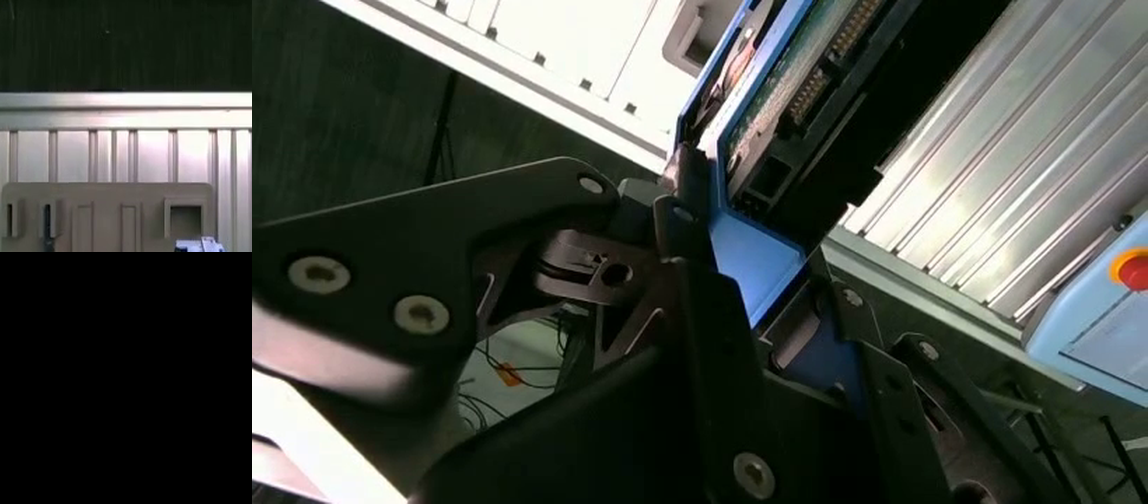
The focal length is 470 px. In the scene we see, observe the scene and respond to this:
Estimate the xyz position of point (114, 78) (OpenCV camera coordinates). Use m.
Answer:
(-0.029, -0.127, 1.295)

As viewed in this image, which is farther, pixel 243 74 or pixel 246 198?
pixel 243 74

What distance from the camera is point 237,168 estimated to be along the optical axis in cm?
45.3

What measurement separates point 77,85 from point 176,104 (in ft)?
2.852

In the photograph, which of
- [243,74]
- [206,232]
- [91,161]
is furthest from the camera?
[243,74]

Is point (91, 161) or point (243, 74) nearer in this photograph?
point (91, 161)

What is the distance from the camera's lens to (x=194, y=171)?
457 mm

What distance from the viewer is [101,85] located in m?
1.299

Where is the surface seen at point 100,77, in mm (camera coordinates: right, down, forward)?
(-67, -131, 1300)

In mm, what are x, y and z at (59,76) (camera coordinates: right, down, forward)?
(-177, -134, 1315)

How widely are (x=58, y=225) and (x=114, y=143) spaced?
94 mm

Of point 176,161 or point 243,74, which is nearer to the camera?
point 176,161

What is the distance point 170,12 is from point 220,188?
3.000ft

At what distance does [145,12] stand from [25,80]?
0.377m

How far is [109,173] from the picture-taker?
0.465 metres

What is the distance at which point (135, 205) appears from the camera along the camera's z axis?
0.445 metres

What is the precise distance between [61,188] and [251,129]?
0.194m

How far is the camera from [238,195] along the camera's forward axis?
451mm

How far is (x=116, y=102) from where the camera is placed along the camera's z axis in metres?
0.468

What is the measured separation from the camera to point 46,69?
132.1 cm

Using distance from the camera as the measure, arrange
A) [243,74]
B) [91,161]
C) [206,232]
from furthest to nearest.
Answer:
[243,74], [91,161], [206,232]

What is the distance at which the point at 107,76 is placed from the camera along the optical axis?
1.298 meters

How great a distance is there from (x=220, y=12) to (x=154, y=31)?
0.616 ft
